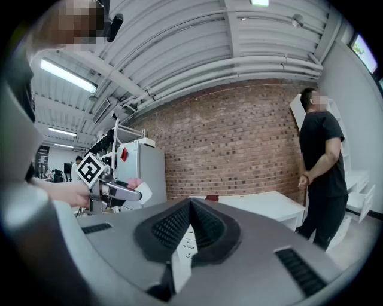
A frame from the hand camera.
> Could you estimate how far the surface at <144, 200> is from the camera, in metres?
0.226
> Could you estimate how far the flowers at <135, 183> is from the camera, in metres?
0.236
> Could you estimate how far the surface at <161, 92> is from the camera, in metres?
1.429
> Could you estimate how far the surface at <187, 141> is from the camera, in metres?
1.424
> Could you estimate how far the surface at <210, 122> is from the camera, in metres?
1.329
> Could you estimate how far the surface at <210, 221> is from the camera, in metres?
0.069
